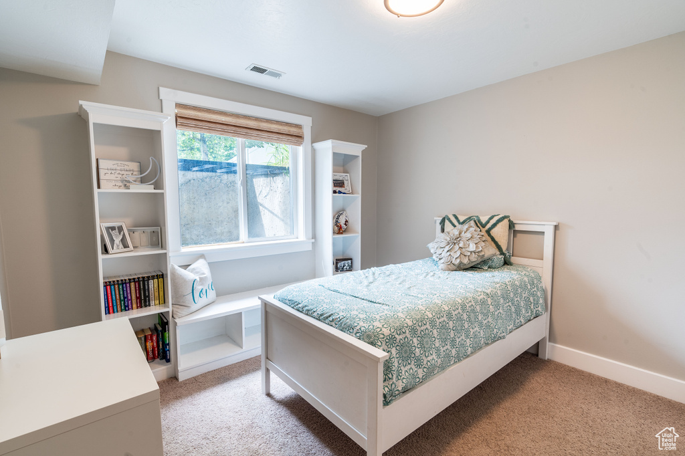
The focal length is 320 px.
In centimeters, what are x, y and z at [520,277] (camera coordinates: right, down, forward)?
(133, 37, 244)

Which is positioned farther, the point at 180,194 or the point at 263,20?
the point at 180,194

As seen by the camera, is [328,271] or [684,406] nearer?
[684,406]

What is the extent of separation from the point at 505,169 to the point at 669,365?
1.80 metres

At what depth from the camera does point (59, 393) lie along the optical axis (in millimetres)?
782

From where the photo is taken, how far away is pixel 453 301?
184 centimetres

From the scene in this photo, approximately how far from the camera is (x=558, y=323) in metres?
2.70

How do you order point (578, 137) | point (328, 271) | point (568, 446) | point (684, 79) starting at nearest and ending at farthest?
point (568, 446)
point (684, 79)
point (578, 137)
point (328, 271)

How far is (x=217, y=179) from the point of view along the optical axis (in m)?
2.93

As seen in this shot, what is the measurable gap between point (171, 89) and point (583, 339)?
3.84 m

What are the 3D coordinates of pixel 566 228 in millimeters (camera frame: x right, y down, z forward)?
(1802, 3, 2604)

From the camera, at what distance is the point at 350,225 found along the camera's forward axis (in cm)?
369

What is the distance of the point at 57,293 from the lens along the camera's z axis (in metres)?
2.23

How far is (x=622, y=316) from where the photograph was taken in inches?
94.0

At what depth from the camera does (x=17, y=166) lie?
2068 mm

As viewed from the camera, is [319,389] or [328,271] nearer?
[319,389]

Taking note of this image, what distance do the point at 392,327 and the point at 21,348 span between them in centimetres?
134

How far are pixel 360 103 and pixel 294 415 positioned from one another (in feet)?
9.91

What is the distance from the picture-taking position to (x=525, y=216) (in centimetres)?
283

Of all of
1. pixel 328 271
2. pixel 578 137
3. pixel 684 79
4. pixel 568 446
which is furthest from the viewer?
pixel 328 271

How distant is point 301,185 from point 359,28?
5.58 ft

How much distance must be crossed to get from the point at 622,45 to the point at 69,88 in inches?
150

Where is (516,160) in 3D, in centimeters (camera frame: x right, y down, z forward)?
(154, -60, 287)
